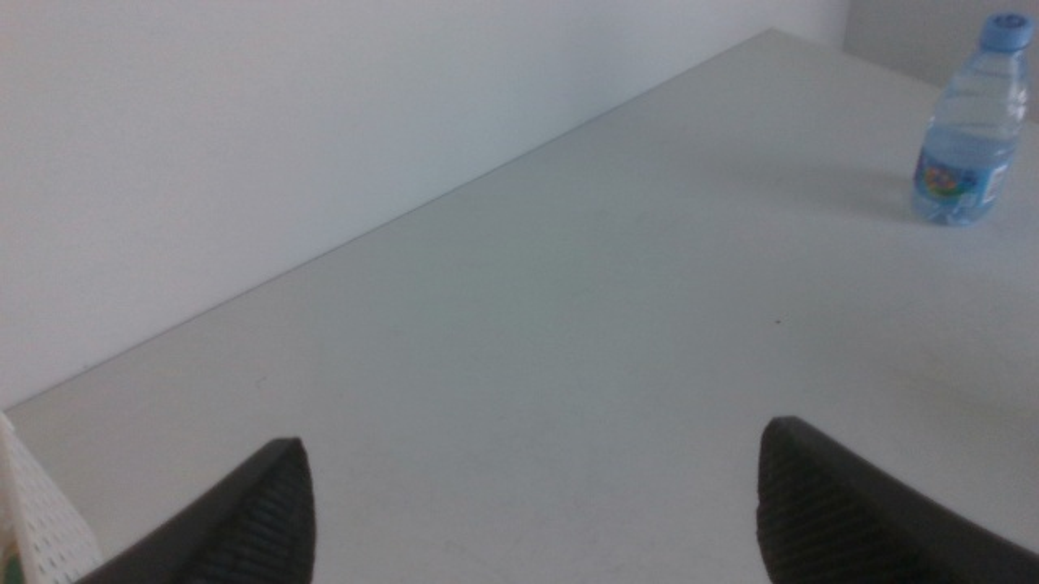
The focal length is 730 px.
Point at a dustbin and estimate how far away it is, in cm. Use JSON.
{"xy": [33, 519], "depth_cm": 36.8}
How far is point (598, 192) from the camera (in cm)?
73.6
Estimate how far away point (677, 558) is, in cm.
44.1
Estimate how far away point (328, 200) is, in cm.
69.4
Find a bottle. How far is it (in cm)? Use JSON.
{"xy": [970, 120], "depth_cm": 55.2}
